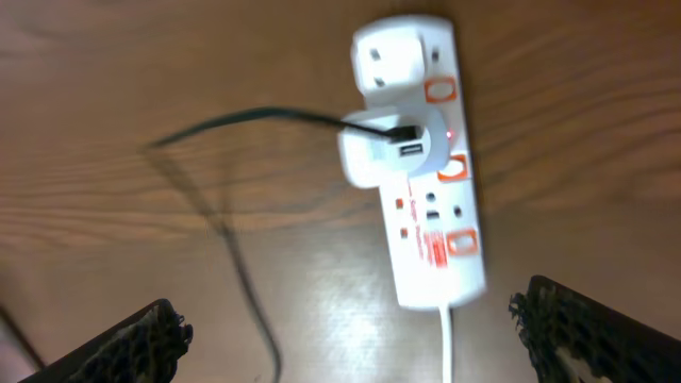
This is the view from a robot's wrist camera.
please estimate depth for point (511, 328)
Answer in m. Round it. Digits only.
0.27
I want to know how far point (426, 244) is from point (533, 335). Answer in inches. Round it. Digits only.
6
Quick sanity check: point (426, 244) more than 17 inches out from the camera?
No.
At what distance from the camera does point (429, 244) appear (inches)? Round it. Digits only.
10
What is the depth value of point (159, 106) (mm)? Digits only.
330
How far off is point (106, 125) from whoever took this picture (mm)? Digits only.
351
